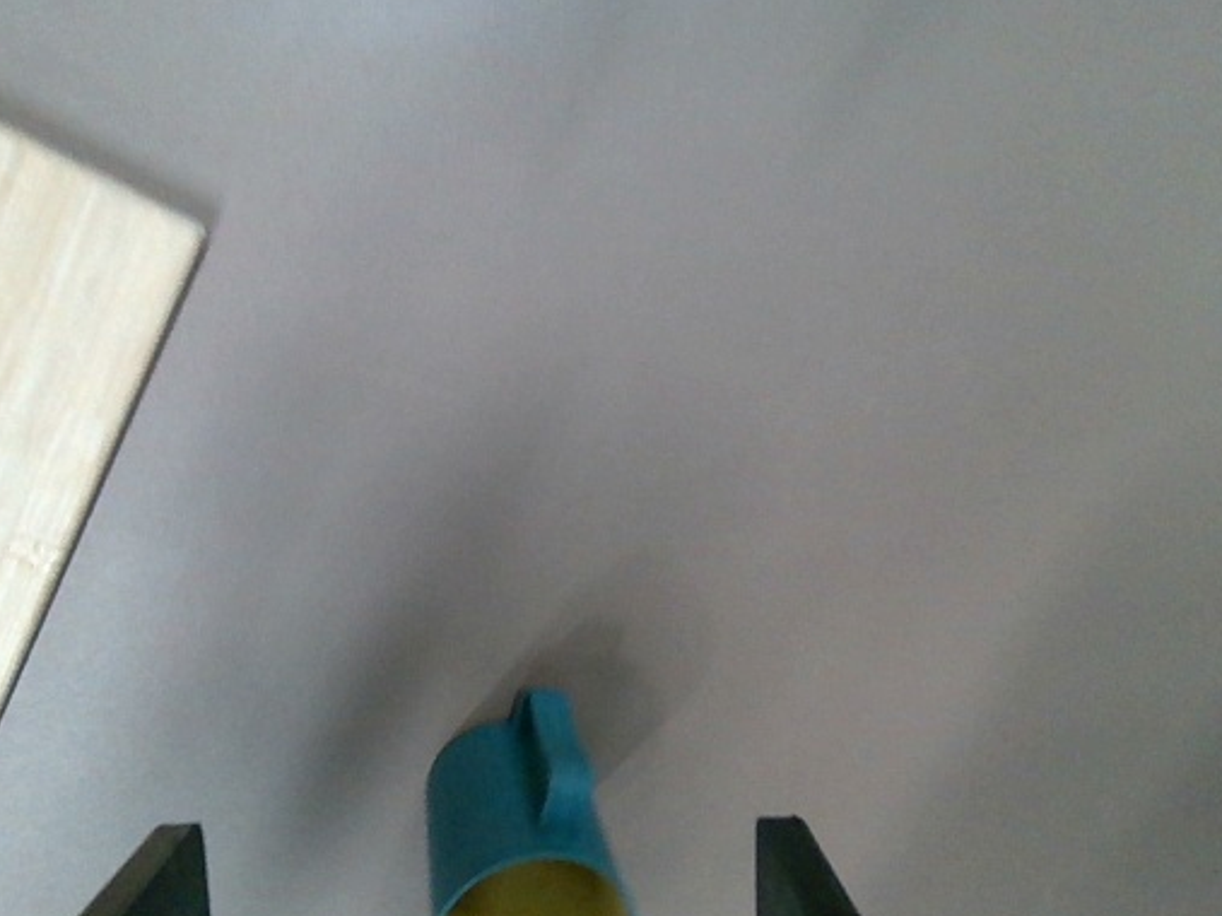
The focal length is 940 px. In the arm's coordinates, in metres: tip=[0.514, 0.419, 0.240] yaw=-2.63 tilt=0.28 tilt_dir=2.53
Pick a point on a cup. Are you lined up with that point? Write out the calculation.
Cup: at (529, 885)
Where the gripper would land: (441, 431)
Error right in the image ≈ 0.027 m
Error up in the image ≈ -0.195 m
Image right, in the arm's axes = (cos(yaw), sin(yaw)) = (cos(-2.63), sin(-2.63)) = (-0.872, -0.490)
Image up, in the arm's axes = (-sin(yaw), cos(yaw)) = (0.490, -0.872)
Move = error right × image right + error up × image up = 0.027 × (-0.872, -0.490) + (-0.195) × (0.490, -0.872) = (-0.119, 0.157) m
Goal = tip + move = (0.514, 0.419) + (-0.119, 0.157) = (0.395, 0.576) m
Length of the move = √((-0.119)² + 0.157²) = 0.197 m
Lined up (within 0.02 m)? 0.197 ≥ 0.02, so no
